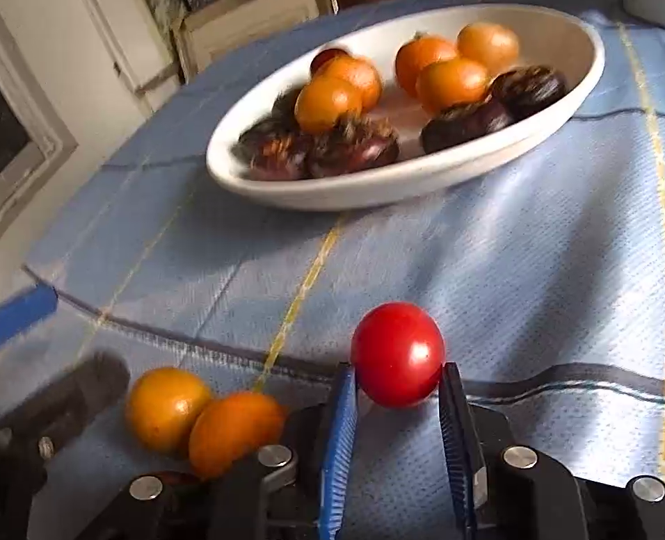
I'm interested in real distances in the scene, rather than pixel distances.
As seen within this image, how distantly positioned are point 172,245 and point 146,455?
0.494 ft

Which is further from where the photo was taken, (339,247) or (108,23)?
(108,23)

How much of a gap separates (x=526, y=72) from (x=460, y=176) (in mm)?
81

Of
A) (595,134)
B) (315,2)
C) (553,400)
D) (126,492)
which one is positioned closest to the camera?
(126,492)

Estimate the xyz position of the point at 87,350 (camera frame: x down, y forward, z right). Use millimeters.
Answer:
(52, 245, -163)

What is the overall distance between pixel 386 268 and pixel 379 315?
2.33 inches

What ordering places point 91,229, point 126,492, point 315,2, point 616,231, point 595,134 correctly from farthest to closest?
point 315,2, point 91,229, point 595,134, point 616,231, point 126,492

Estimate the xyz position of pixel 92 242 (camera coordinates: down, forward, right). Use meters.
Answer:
(-0.025, 0.360, -0.230)

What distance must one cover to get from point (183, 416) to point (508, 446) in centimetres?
10.8

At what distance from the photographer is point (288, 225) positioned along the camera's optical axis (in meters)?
0.234

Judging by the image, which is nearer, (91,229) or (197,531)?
(197,531)

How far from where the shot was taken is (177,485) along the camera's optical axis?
77 millimetres

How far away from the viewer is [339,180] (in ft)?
0.549

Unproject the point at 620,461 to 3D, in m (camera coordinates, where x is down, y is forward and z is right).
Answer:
(0.054, 0.090, 0.077)

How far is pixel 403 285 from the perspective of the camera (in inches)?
6.71

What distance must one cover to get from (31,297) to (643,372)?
0.263 meters

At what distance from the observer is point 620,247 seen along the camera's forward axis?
0.135 metres

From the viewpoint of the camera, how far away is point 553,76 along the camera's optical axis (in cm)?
17.9

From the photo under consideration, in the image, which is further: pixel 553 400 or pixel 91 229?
pixel 91 229

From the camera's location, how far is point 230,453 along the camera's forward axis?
117 mm

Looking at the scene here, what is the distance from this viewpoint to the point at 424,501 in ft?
0.365

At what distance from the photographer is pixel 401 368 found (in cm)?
11.3

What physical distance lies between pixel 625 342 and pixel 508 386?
0.041m
